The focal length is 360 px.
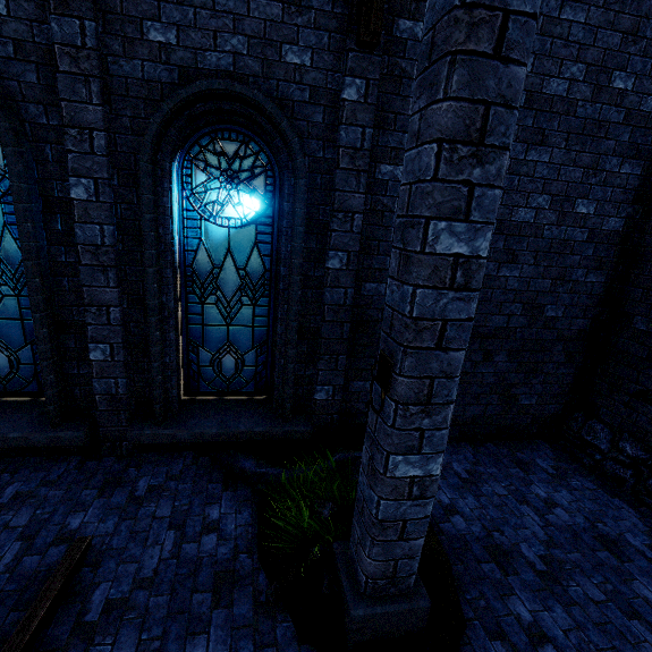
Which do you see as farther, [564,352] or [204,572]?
[564,352]

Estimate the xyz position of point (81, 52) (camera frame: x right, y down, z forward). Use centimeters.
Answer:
(-249, -276, 370)

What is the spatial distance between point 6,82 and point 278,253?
3.28 metres

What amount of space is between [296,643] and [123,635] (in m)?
1.45

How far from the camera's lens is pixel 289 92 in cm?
425

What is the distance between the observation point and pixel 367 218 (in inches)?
191

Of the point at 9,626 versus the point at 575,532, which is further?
the point at 575,532

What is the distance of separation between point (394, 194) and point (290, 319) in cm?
211

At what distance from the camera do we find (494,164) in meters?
2.09

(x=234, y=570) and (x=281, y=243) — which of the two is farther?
(x=281, y=243)

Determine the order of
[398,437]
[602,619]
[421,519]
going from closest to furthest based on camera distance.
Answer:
[398,437] → [421,519] → [602,619]

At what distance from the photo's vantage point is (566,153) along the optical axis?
5.15m

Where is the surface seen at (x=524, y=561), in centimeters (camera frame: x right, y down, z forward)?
(221, 263, 402)

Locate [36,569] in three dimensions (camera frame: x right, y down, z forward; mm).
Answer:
(-2793, 2353, 3316)

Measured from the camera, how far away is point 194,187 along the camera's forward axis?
4.66 meters

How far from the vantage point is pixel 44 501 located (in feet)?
13.5

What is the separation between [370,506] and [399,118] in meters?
4.36

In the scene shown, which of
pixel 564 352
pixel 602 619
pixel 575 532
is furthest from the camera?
pixel 564 352

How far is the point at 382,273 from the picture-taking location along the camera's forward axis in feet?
16.7

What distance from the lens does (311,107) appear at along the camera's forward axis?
4.34 metres

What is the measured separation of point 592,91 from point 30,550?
8515 mm

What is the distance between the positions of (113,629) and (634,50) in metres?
8.61

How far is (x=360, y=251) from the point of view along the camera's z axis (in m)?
4.95
